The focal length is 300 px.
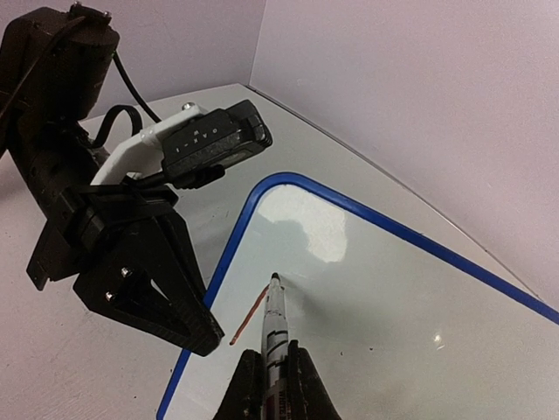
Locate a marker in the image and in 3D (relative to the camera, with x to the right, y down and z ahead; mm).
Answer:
(273, 328), at (0, 43, 103)

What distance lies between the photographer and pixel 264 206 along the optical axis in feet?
0.460

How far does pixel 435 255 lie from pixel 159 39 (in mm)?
619

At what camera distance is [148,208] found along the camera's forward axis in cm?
15.5

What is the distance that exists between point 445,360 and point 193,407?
0.152m

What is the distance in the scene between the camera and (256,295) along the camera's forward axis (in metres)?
0.144

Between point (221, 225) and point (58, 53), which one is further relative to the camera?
point (221, 225)

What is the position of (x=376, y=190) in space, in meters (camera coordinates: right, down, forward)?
(0.178, -0.034, 0.496)

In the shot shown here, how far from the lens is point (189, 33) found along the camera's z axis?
1.825 ft

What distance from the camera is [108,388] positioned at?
20.3 centimetres

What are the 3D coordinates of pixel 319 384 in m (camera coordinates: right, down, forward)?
(0.012, 0.046, 0.070)

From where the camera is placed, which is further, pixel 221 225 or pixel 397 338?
pixel 221 225

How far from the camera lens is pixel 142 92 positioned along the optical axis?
57.0 centimetres

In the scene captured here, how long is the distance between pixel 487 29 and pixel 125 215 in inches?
21.63

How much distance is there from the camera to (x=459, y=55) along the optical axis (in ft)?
1.297

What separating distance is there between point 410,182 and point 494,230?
196 millimetres

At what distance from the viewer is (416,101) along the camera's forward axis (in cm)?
49.0

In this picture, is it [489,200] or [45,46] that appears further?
[489,200]
